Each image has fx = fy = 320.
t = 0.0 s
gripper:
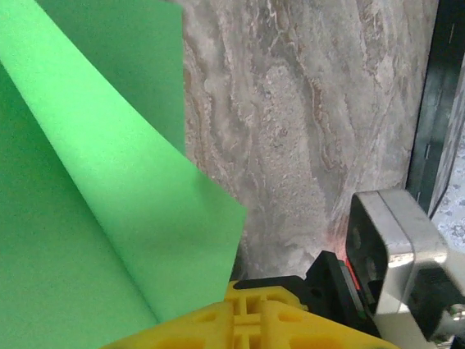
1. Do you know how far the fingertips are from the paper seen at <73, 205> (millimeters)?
68 mm
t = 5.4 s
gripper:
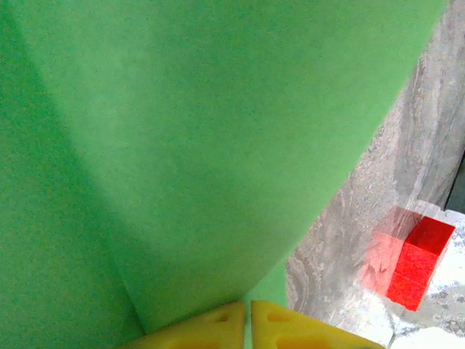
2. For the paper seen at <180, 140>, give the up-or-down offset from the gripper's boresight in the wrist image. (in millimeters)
56 mm up
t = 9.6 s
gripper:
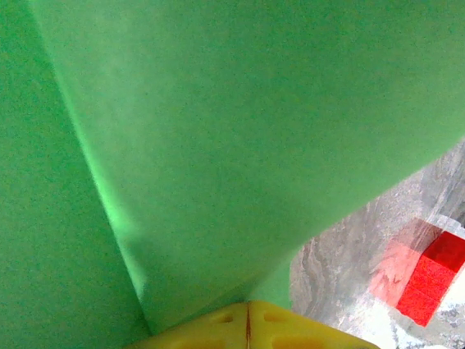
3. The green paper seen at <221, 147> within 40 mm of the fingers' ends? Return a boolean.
false
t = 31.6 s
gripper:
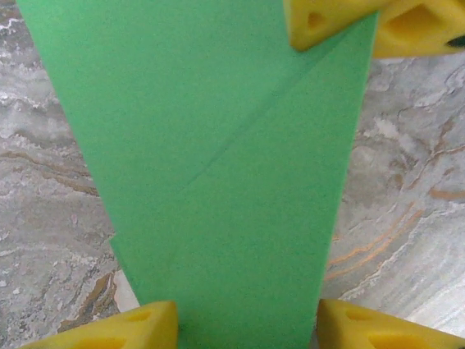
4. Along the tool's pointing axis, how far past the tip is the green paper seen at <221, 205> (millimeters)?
16 mm
